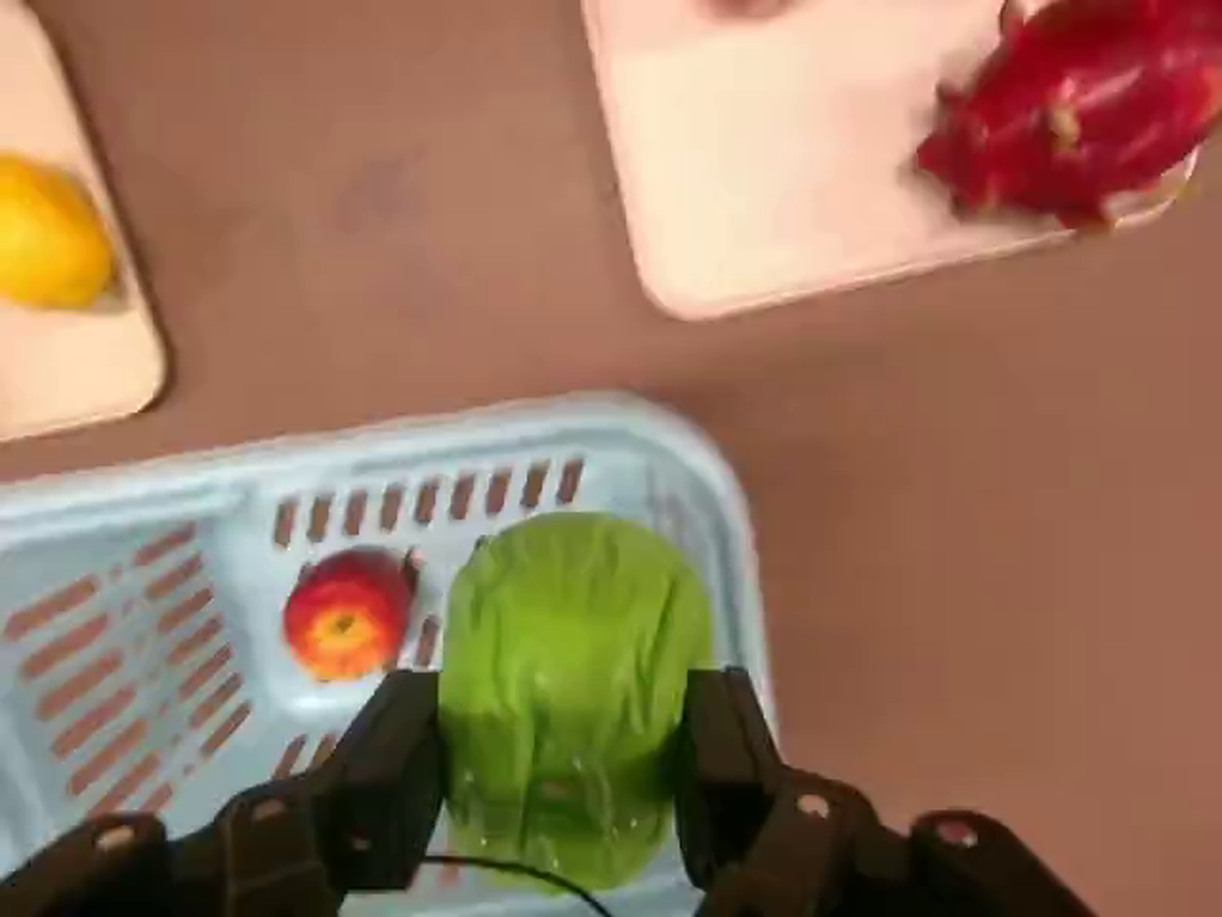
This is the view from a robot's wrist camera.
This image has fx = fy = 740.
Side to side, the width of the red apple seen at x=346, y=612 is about 6.5 centimeters.
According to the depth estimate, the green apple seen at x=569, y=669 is 12.3 centimeters from the camera.
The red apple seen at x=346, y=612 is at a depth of 39.6 centimeters.
